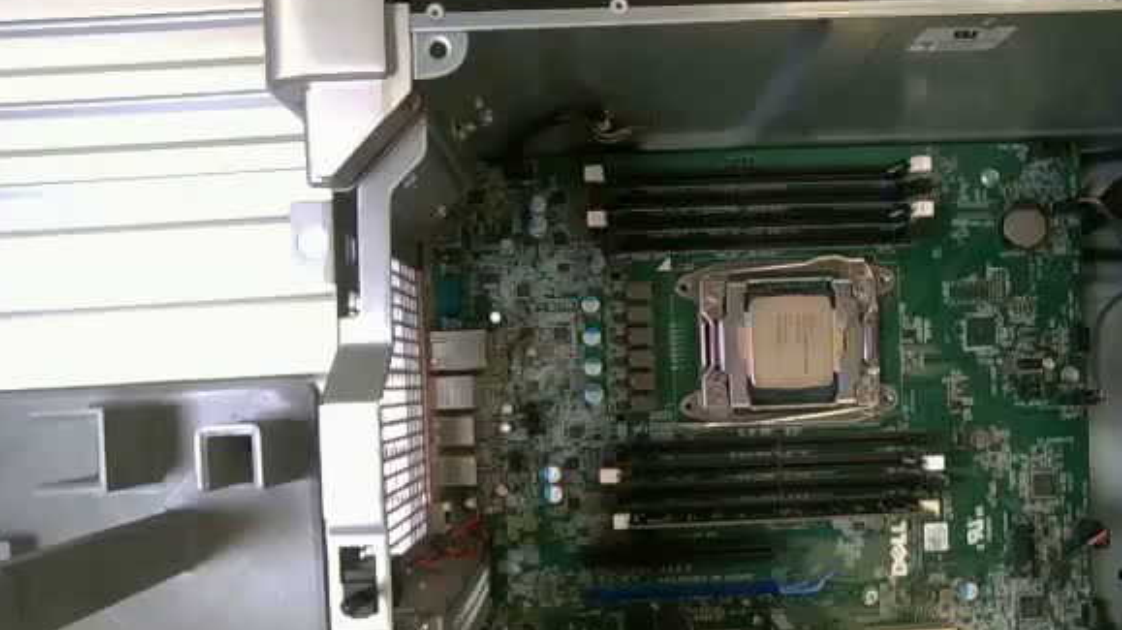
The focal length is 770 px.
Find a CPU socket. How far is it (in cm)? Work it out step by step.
Position in the image: (787, 330)
Edge pixels: (700, 340), (878, 340)
Size in pixels = 878 − 700 = 178 px
Physical size ≈ 8.3 cm
Distance = focal length × physical size / size in pixels = 770 × 8.3 / 178 = 35.9 cm
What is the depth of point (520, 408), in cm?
35.7
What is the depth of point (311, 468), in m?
0.38
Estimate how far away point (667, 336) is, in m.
0.36
